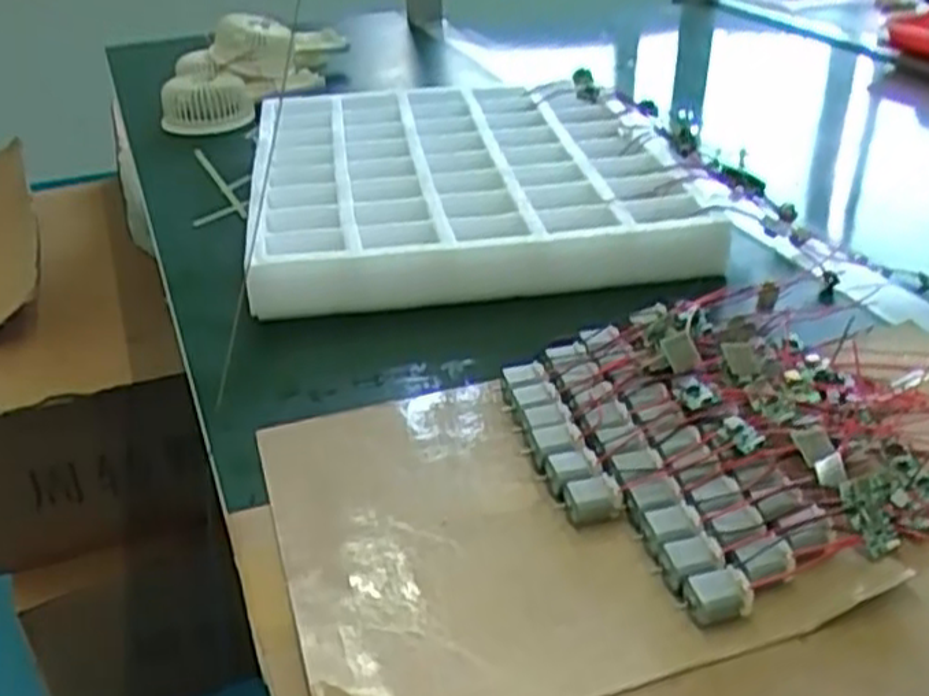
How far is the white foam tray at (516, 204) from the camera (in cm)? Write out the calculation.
Opposite edges: (244, 264), (729, 222)
True span: about 35.9 cm
Span in pixels = sqrt((729 - 244)^2 + (264 - 222)^2) = 487 px
Focal length: about 920 px
Distance = focal length * true span / span in pixels = 920 * 35.9 / 487 = 67.8 cm
